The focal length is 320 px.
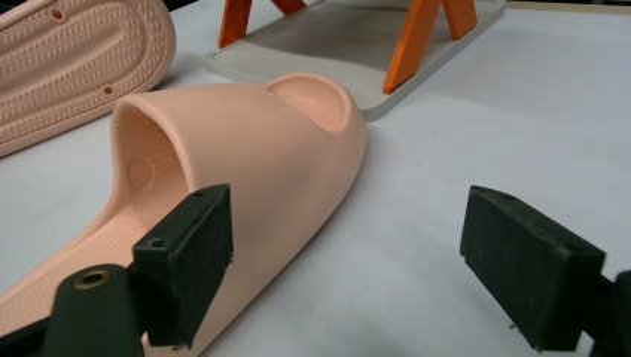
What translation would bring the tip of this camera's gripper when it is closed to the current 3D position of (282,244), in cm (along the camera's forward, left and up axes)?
(3.7, 2.4, -2.4)

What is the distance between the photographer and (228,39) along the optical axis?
1.258ft

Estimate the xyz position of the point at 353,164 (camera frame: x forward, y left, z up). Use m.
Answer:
(0.184, -0.022, 0.008)

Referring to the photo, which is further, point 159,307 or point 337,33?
point 337,33

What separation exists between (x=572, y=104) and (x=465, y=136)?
0.08 meters

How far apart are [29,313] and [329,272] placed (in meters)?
0.14

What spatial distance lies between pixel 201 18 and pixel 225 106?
0.48m

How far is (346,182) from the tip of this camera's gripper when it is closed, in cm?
6.7

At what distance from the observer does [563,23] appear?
30.5 centimetres

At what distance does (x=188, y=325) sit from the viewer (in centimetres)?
6.9

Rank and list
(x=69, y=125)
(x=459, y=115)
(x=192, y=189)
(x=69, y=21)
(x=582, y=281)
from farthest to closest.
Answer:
(x=69, y=125)
(x=69, y=21)
(x=459, y=115)
(x=192, y=189)
(x=582, y=281)

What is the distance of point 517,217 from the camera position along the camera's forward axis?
7.6cm

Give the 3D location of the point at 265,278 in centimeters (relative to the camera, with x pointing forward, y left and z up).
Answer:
(14.8, 2.3, -4.6)

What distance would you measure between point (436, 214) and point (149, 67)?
31.1 cm

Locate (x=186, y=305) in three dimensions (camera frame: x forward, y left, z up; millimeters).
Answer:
(68, 27, -27)

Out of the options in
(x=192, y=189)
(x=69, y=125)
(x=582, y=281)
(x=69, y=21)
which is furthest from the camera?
(x=69, y=125)

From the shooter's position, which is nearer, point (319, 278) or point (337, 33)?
point (319, 278)

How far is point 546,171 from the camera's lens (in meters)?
0.18

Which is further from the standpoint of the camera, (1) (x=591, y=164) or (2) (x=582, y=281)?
(1) (x=591, y=164)

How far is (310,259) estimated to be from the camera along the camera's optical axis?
0.17 metres

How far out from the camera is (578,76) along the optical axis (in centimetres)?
23.8

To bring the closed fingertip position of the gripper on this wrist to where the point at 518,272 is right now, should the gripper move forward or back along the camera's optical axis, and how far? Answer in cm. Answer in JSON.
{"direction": "back", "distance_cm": 3.8}

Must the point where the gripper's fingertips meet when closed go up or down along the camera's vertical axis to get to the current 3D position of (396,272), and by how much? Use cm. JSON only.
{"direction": "down", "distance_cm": 3.8}

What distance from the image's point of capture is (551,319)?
0.07 meters

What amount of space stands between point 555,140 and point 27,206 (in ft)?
1.22

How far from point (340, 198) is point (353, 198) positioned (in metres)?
0.02

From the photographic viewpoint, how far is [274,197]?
14.5cm
